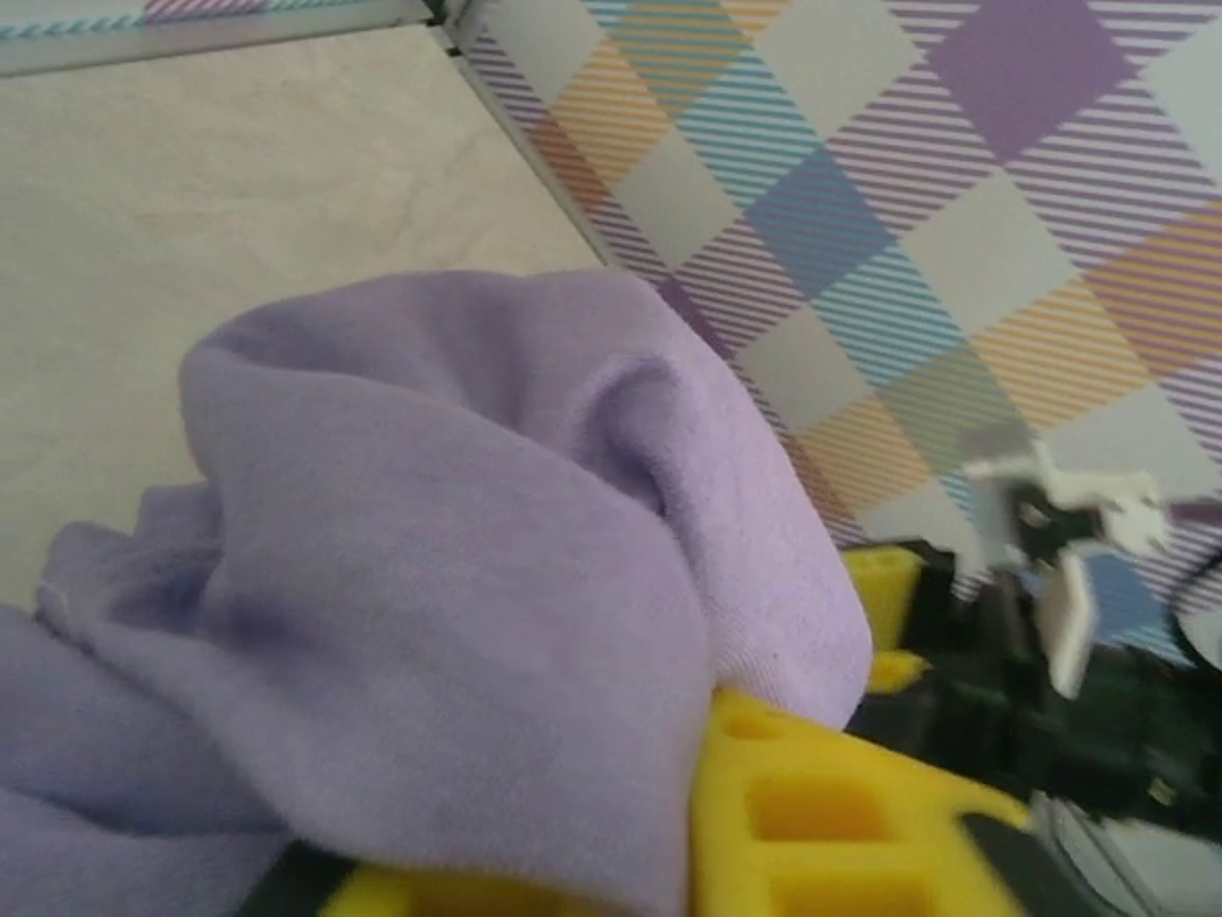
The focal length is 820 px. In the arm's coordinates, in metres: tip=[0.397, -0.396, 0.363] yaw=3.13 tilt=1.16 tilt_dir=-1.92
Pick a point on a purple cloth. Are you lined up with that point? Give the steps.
Purple cloth: pixel (457, 523)
Going straight down, the gripper lands at: (143, 895)
Offset right in the image ~ -0.034 m, ignoring height (the point only appears right of the landing spot because of the viewpoint)
Offset up in the image ~ 0.009 m
Image right, in the arm's axes = (cos(yaw), sin(yaw)) = (cos(3.13), sin(3.13)) = (-1.000, 0.012)
Image up, in the arm's axes = (-sin(yaw), cos(yaw)) = (-0.012, -1.000)
Move = offset right * image right + offset up * image up = -0.034 * (-1.000, 0.012) + 0.009 * (-0.012, -1.000) = (0.034, -0.009) m
New position = tip + move = (0.397, -0.396) + (0.034, -0.009) = (0.431, -0.405) m
Length of the move = sqrt(0.034**2 + (-0.009)**2) = 0.035 m
Lined up (within 0.02 m)? 0.035 >= 0.02, so no
